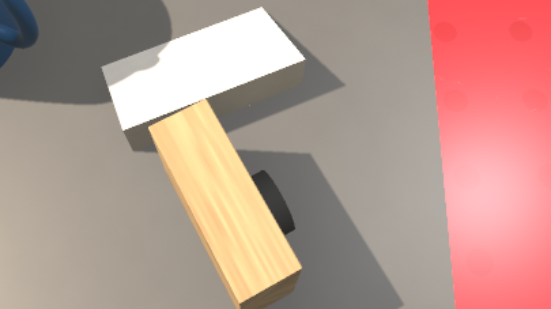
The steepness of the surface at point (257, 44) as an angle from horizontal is 28°.
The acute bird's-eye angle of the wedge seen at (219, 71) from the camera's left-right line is 24°.
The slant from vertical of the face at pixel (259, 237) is 90°.
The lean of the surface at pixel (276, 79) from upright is 0°.
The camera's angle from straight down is 20°.
